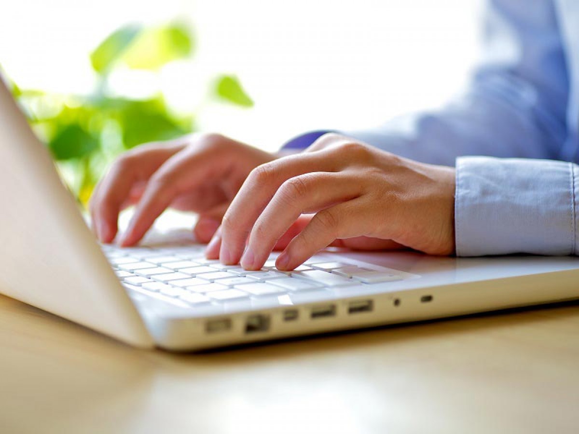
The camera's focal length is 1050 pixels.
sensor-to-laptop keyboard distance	49.7cm
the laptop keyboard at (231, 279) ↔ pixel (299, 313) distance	5.4cm
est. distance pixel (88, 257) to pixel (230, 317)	6.5cm
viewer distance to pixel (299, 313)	45.4cm
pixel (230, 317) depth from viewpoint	44.2cm
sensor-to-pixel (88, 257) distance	42.2cm
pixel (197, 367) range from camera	43.6cm
